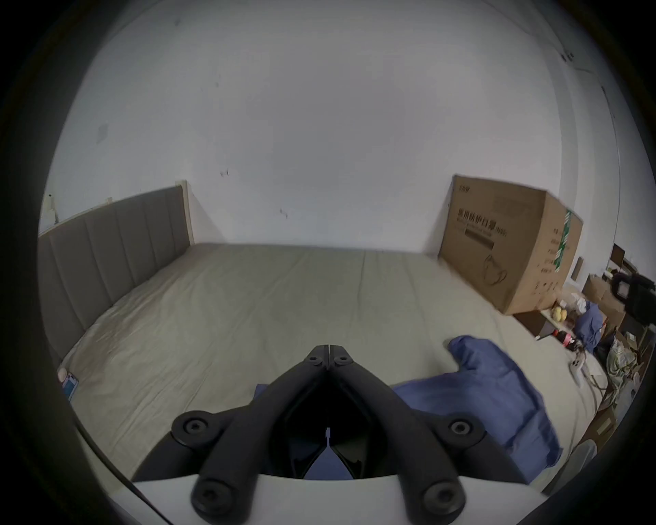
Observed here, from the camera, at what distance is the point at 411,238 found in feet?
3.44

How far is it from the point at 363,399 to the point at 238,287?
64.5 cm

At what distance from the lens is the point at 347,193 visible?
94.4 centimetres

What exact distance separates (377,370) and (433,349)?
0.568 feet

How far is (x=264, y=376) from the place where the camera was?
1.114 ft

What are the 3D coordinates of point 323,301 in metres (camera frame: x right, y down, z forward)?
(-0.016, 0.120, 0.590)

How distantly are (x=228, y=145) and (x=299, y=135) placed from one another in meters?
0.39

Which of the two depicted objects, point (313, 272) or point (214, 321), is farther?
point (313, 272)

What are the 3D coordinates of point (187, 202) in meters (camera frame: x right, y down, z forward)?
(-0.825, -0.354, 0.906)

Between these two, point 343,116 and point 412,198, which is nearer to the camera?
point 343,116

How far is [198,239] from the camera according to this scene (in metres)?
1.01

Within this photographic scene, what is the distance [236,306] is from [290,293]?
0.18 metres

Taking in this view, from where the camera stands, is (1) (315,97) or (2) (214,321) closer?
(2) (214,321)

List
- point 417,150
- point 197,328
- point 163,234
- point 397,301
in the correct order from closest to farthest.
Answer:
point 197,328, point 397,301, point 163,234, point 417,150

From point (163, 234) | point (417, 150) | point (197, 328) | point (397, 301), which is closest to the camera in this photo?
point (197, 328)

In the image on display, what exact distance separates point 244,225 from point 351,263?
2.041 feet

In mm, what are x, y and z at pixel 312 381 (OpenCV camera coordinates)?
(-7, 52, 75)

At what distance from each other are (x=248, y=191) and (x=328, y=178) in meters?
0.42

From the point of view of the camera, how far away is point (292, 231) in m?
1.02

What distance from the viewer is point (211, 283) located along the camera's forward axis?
0.62 metres

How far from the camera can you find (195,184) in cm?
88.0

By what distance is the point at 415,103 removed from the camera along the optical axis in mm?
719

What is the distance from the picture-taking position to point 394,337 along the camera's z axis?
1.527 ft
